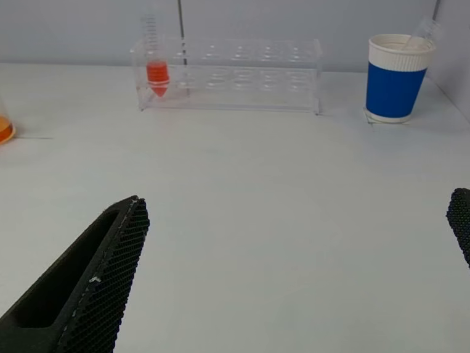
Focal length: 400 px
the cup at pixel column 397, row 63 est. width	6.3cm.
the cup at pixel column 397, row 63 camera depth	45.3cm.
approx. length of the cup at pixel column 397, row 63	10.8cm.
